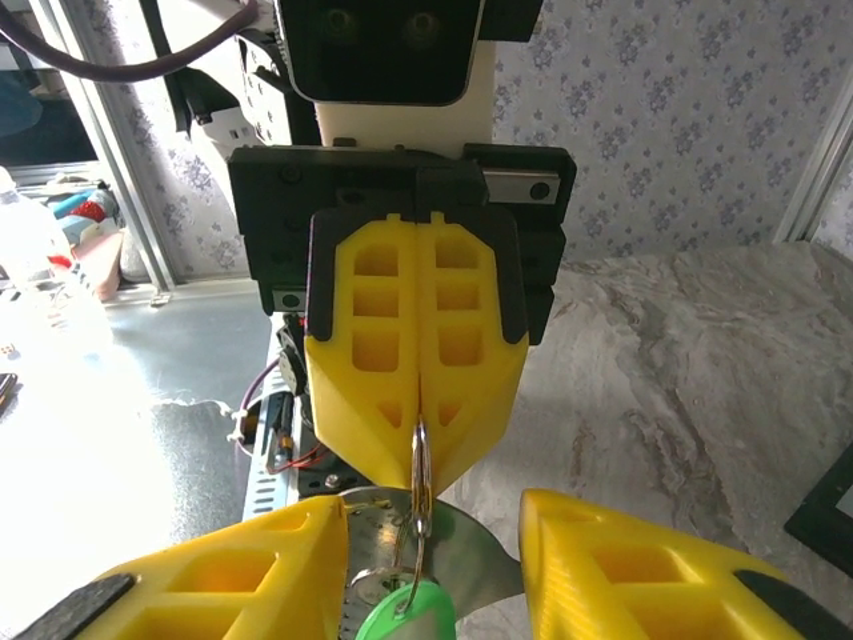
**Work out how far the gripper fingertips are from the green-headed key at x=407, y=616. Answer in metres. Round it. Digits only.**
0.02

